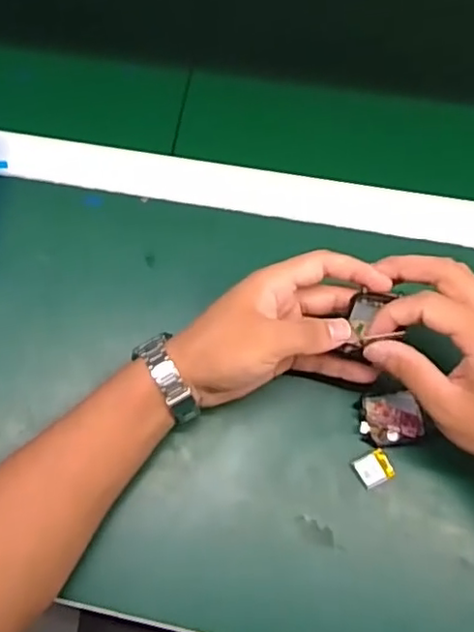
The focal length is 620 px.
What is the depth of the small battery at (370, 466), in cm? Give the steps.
Edge pixels: (357, 476), (389, 460)
Physical size ≈ 2.4 cm
Size in the image = √((389 - 357)² + (476 - 460)²) = 36 px
Distance = focal length · physical size / size in the image = 620 · 2.4 / 36 = 41.3 cm
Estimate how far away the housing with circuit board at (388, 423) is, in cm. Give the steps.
Edge pixels: (359, 419), (425, 419)
Physical size ≈ 4.6 cm
Size in the image = 425 - 359 = 66 px
Distance = focal length · physical size / size in the image = 620 · 4.6 / 66 = 43.2 cm
